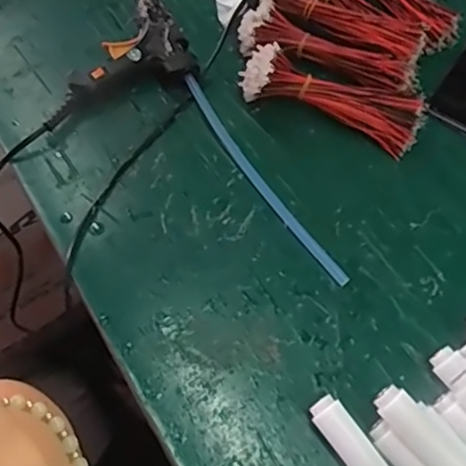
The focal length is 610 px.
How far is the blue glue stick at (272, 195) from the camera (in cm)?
46.6
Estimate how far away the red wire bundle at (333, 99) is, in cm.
48.5
